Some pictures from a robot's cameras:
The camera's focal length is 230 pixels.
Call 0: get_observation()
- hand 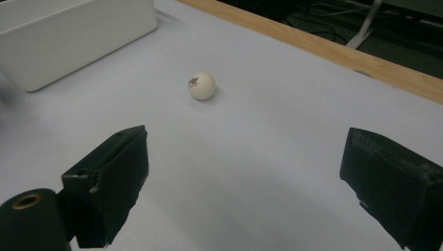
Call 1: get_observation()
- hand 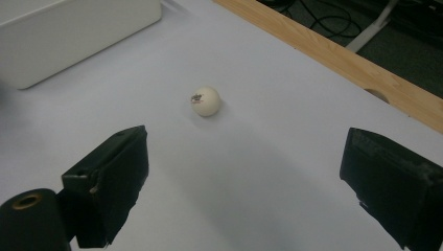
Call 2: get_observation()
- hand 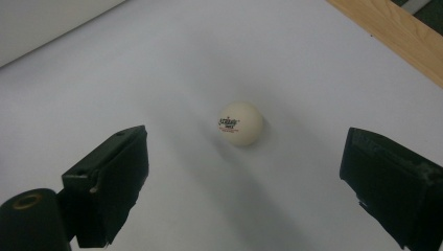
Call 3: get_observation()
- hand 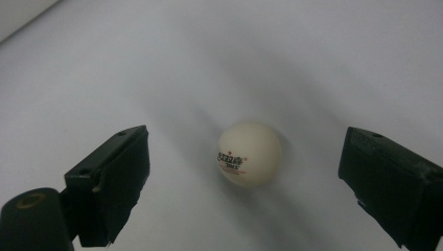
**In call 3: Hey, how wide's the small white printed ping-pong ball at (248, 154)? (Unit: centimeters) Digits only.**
3.7

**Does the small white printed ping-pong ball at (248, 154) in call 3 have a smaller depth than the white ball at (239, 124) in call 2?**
Yes.

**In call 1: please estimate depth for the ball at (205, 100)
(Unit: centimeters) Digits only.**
28.7

